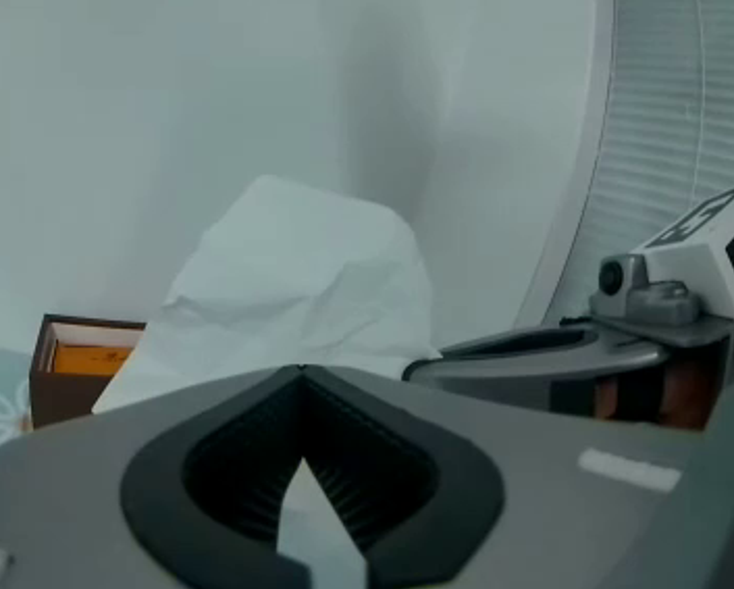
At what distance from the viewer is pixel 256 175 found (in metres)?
0.415

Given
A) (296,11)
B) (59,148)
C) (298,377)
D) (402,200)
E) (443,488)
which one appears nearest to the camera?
(443,488)

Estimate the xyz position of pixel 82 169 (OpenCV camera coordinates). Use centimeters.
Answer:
(-34.8, -13.8, 26.7)

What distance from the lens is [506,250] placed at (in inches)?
20.79

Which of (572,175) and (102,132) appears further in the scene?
(572,175)

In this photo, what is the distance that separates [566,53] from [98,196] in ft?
2.549

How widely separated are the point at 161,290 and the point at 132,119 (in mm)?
246

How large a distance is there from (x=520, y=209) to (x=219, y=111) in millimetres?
500

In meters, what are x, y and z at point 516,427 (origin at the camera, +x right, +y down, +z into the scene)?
(0.034, 0.031, 0.070)

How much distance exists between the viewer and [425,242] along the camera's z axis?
0.641m

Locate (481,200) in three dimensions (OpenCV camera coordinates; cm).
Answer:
(21.4, -16.4, 55.5)

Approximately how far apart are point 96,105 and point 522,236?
65.3 cm

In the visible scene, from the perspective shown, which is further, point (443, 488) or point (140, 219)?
point (140, 219)

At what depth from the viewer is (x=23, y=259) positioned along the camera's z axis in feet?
0.864

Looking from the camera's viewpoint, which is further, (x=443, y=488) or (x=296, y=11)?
(x=296, y=11)

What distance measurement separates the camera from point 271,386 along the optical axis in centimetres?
9.2

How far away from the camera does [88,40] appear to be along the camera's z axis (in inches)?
7.78

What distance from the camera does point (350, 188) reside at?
20.81 inches

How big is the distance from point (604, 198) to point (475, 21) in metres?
0.461

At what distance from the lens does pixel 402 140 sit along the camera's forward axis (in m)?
0.553

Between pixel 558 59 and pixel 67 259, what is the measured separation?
33.15 inches

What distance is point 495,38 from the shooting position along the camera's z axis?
1.626ft

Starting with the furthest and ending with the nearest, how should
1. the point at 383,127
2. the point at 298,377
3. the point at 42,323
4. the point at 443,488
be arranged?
the point at 383,127
the point at 42,323
the point at 298,377
the point at 443,488
